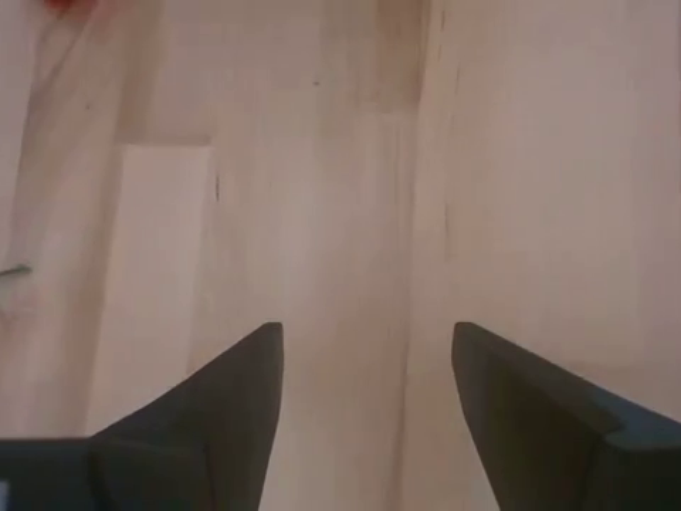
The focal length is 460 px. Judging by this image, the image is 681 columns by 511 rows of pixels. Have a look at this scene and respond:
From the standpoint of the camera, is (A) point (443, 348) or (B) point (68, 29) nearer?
(A) point (443, 348)

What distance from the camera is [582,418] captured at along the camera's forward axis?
0.206 feet

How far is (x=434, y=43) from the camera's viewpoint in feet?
0.687

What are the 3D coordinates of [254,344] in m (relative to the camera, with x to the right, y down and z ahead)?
(-0.017, 0.018, 0.090)

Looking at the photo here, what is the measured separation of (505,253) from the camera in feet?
0.642

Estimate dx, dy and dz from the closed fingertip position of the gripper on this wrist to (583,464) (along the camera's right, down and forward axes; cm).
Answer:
(2.4, 0.8, -4.8)

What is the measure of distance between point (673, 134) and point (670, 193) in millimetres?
26

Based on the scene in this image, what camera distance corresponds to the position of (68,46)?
0.222 m

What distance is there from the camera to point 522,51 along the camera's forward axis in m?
0.206

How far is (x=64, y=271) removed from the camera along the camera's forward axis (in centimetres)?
20.6

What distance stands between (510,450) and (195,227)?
0.162m

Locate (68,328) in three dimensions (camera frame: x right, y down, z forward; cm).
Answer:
(-12.3, 3.3, 20.3)

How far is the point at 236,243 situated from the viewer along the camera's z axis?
202mm

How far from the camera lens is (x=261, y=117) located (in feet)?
0.686

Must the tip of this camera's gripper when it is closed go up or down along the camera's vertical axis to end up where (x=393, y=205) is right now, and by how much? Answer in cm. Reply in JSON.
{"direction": "up", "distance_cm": 4.1}

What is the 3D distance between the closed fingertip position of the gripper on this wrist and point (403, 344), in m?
0.088

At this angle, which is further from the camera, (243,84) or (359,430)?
(243,84)

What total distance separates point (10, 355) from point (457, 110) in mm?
230

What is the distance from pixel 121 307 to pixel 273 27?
0.482 ft

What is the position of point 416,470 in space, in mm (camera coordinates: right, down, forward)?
(31, 88, 186)

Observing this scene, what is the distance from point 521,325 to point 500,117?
0.091 m

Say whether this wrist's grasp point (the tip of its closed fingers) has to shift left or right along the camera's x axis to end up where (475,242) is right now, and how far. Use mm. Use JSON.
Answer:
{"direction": "right", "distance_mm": 49}

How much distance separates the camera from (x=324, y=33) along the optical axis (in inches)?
8.40

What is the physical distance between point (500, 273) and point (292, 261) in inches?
3.48
